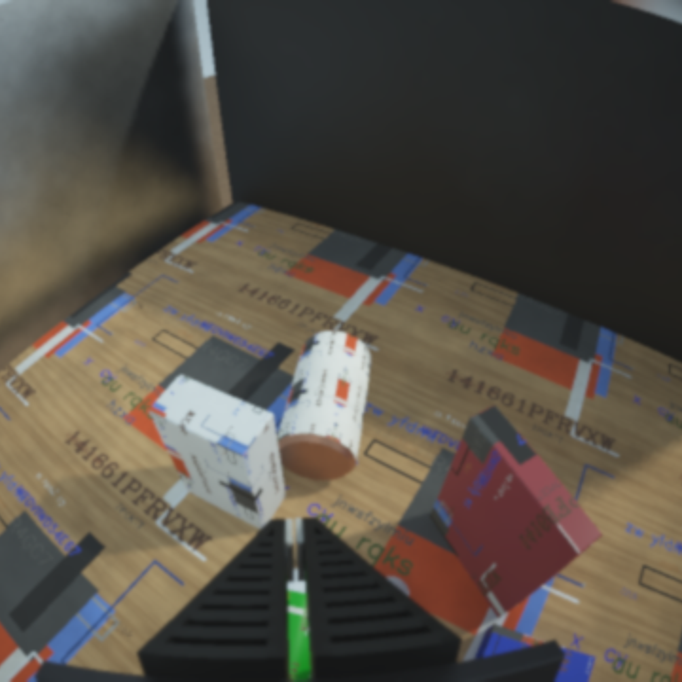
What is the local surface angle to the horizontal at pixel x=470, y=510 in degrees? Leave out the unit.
90
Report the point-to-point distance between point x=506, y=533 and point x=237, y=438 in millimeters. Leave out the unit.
178
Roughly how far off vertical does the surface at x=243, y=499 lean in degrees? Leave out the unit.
0
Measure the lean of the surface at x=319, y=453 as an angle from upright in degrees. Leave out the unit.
1
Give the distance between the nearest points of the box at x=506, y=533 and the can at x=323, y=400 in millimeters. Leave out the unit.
70
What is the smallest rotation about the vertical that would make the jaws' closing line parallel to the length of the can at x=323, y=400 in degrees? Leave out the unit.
76
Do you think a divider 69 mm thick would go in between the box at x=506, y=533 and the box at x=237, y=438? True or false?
True
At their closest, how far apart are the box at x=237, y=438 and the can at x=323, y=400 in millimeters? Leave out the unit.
14
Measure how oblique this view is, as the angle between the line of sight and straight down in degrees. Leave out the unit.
46
